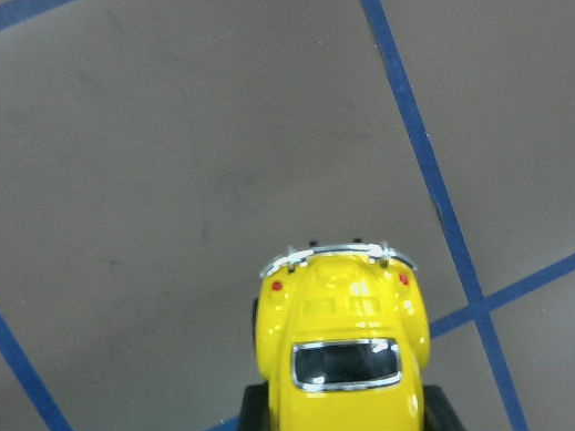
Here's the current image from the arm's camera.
- which of point 355,327 and point 486,363 does the camera see from farther away
- point 486,363
- In three-dimensional space, how far apart are point 486,363 and point 117,414? A rough figure will do.
- about 21 centimeters
- depth from camera for point 408,243
A rough figure will do.
- about 28 centimeters
